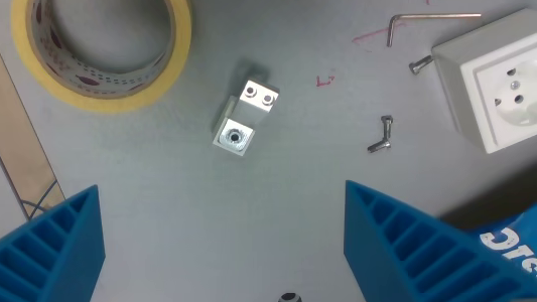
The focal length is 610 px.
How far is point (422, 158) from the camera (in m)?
0.431
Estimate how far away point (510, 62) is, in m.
0.361
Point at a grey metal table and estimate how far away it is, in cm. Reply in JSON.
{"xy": [224, 28], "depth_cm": 39.2}
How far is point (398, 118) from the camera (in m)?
0.419
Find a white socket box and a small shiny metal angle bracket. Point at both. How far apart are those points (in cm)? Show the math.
White socket box: pixel (495, 91), depth ≈ 36.2 cm
Small shiny metal angle bracket: pixel (245, 117), depth ≈ 38.9 cm
Offset across the image ≈ 14.6 cm
Depth offset = 38.9 − 36.2 = 2.7 cm
Total distance = √(offset across the image² + depth offset²) = √(14.6² + 2.7²) = 14.8 cm
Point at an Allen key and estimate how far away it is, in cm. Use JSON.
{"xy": [425, 16], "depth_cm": 39.1}
